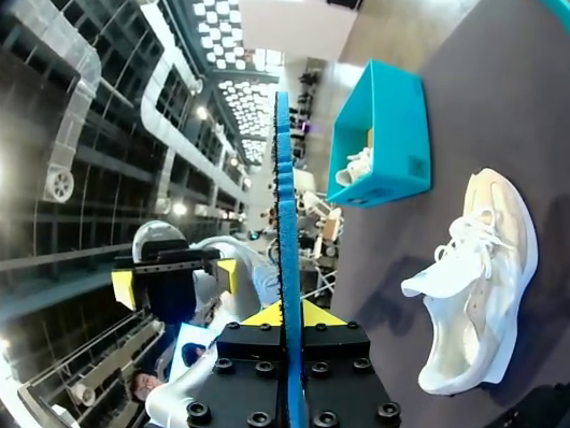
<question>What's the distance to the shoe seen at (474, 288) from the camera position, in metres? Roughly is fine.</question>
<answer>0.15</answer>
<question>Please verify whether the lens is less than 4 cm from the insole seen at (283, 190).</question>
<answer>No</answer>
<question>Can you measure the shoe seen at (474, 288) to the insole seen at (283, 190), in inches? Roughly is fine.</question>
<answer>8</answer>
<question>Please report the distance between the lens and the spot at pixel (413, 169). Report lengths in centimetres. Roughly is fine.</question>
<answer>39</answer>
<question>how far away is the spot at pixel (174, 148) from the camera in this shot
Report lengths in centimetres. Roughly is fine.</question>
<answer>569</answer>
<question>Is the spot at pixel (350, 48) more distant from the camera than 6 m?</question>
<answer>No</answer>
